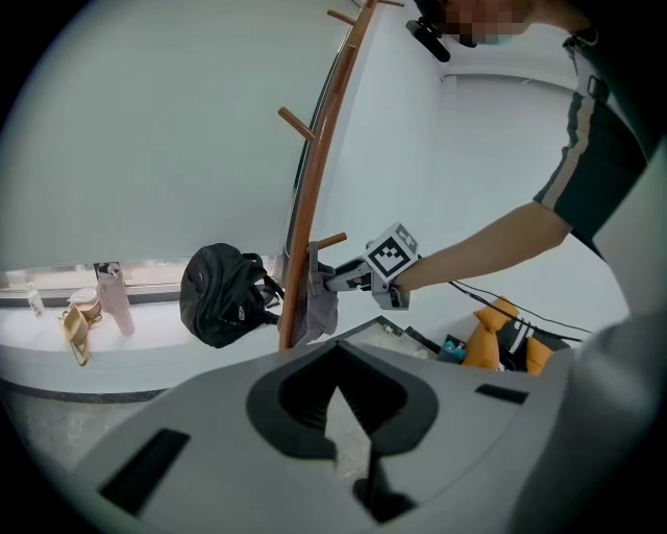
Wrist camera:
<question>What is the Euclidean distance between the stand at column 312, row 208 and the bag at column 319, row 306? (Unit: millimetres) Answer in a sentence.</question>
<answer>As the crow flies, the stand at column 312, row 208 to the bag at column 319, row 306 is 201 mm.</answer>
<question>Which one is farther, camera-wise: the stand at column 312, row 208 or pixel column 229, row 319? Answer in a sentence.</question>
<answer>Of the stand at column 312, row 208 and pixel column 229, row 319, the more distant from the viewpoint is pixel column 229, row 319.</answer>
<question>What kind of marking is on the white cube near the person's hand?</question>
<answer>Black-and-white square marker pattern</answer>
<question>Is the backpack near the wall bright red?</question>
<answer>No, it's black.</answer>
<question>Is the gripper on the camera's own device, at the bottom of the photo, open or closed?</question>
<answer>I can't tell for sure, because its jaws aren't clearly visible.</answer>
